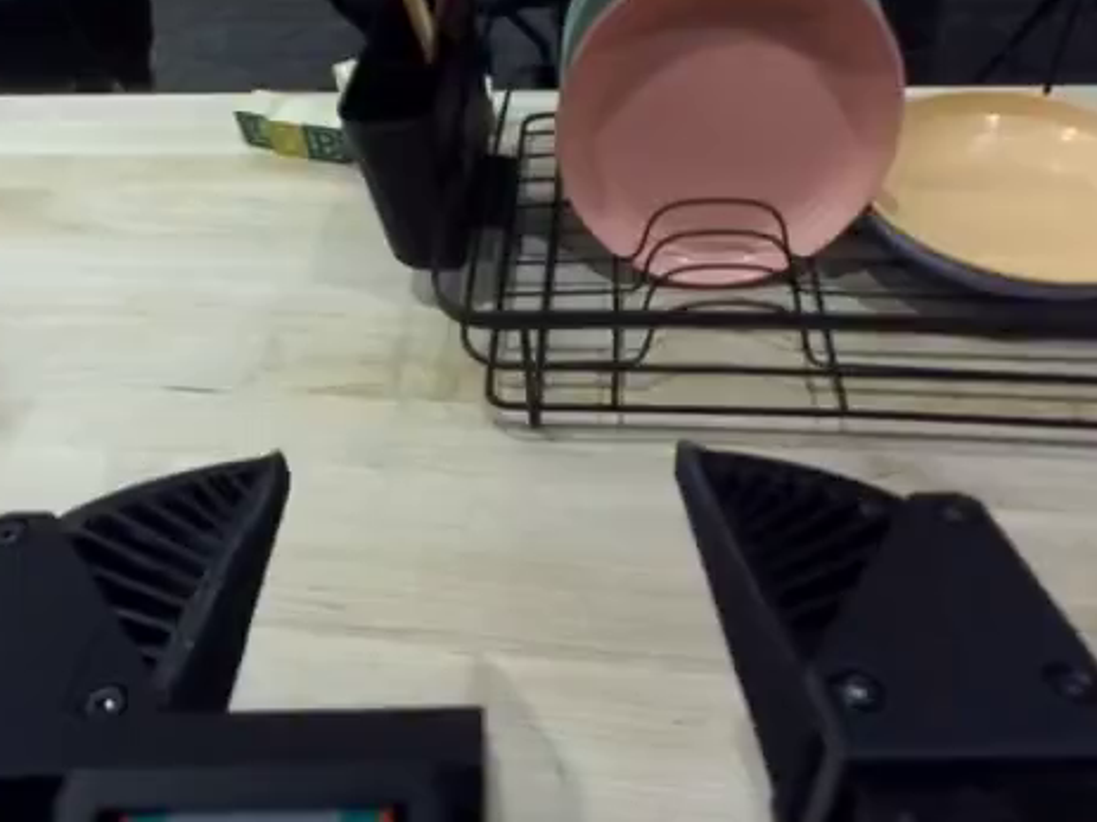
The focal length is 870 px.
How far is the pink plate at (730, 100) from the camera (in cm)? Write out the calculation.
True size ≈ 17.4 cm
Edge pixels: (560, 127), (899, 127)
Size in pixels = 899 - 560 = 339 px
Depth = focal length × true size / size in pixels = 870 × 17.4 / 339 = 44.7 cm
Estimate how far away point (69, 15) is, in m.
1.44
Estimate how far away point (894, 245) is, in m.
0.46
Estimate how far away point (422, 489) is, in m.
0.43
